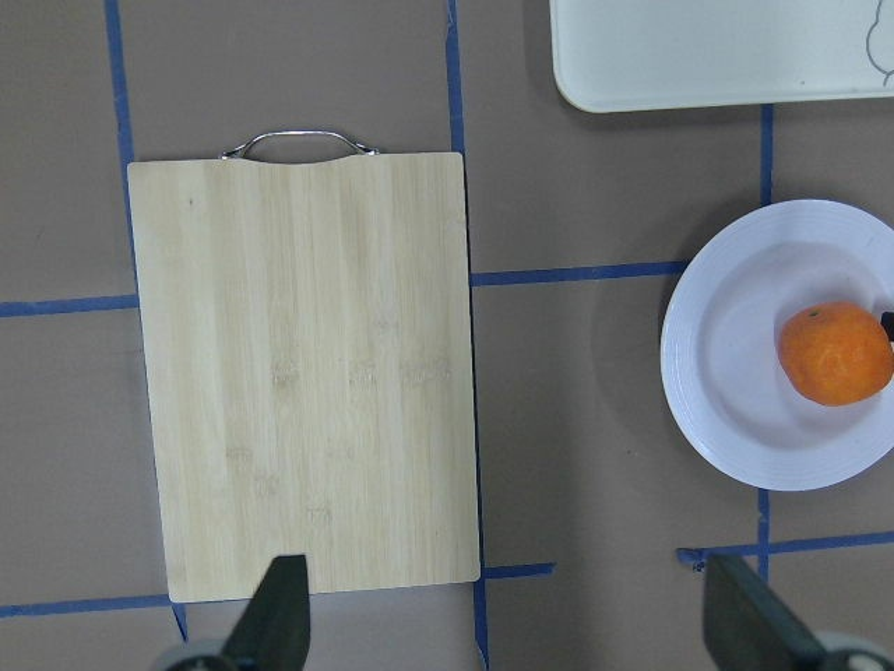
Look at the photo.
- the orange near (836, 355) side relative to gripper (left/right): Right.
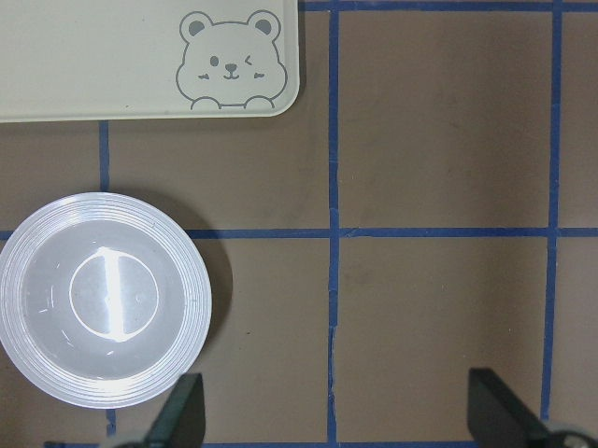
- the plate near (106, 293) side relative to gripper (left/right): Left.
